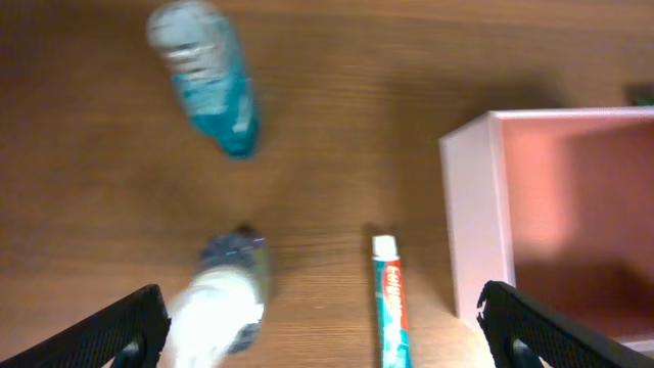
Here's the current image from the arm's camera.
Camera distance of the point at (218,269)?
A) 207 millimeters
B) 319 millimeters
A
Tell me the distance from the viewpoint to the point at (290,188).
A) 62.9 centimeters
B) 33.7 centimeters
B
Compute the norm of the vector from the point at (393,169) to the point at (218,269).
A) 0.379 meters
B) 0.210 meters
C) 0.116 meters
B
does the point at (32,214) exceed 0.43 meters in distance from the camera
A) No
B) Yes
A
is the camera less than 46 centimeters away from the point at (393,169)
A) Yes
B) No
A
